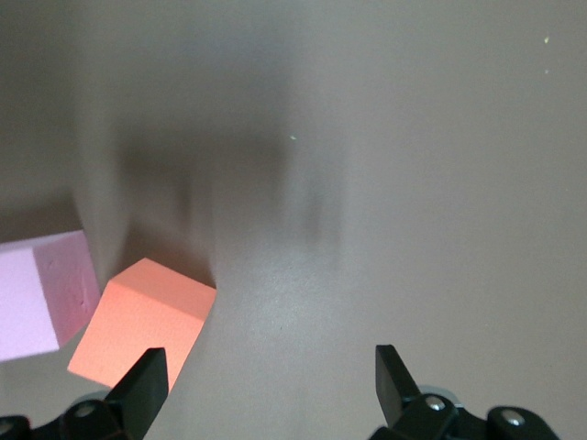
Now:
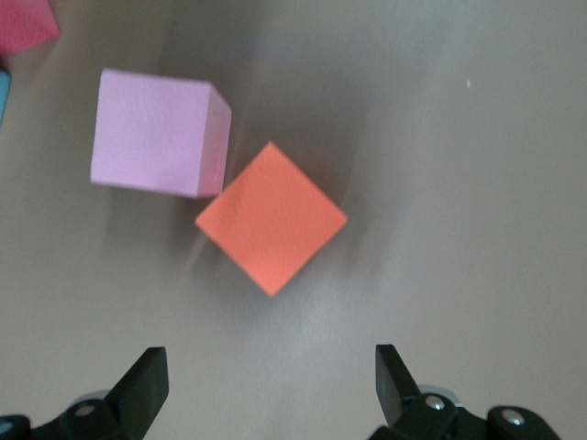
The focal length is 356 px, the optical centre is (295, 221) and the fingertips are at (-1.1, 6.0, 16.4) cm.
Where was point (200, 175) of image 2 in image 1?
[55, 328]
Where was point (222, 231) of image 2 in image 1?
[93, 369]
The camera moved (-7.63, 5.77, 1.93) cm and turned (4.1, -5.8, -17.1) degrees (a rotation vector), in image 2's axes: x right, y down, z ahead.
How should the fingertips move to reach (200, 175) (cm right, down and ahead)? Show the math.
Match in image 1: (55, 328)
Lens distortion: small
Without the rotation = (55, 328) rotated by (-4.1, 5.8, 17.1) degrees = (78, 281)
Shift in x = 78 - 200 = -122 px
Pixels from centre = 78 - 295 = -217 px
Depth = (focal length * move right - pixels from centre * move ahead) / shift = (356 * (-7.63) - (-217) * 1.93) / (-122) = (-2716.28 - (-418.81)) / (-122) = -2297.47 / (-122) = 18.8 cm
Right of the camera = (x - centre x) * depth / focal length = (200 - 295) * 18.8 / 356 = -5.0 cm
Down from the camera = (y - centre y) * depth / focal length = (175 - 221) * 18.8 / 356 = -2.4 cm
Offset = (right, down, depth) - fingertips = (-5.0, -2.4, 18.8) - (-1.1, 6.0, 16.4) = (-3.9, -8.4, 2.4) cm
Between the fingers? no
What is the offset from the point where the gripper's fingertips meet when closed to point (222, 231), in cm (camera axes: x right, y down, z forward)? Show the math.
Match in image 1: (93, 369)
Lens distortion: small
Without the rotation = (93, 369) rotated by (-4.1, 5.8, 17.1) degrees = (97, 330)
Shift in x = 97 - 222 = -125 px
Pixels from centre = 97 - 295 = -198 px
Depth = (focal length * move right - pixels from centre * move ahead) / shift = (356 * (-7.63) - (-198) * 1.93) / (-125) = (-2716.28 - (-382.14)) / (-125) = -2334.14 / (-125) = 18.7 cm
Right of the camera = (x - centre x) * depth / focal length = (222 - 295) * 18.7 / 356 = -3.8 cm
Down from the camera = (y - centre y) * depth / focal length = (231 - 221) * 18.7 / 356 = 0.5 cm
Offset = (right, down, depth) - fingertips = (-3.8, 0.5, 18.7) - (-1.1, 6.0, 16.4) = (-2.7, -5.5, 2.3) cm
Between the fingers? no
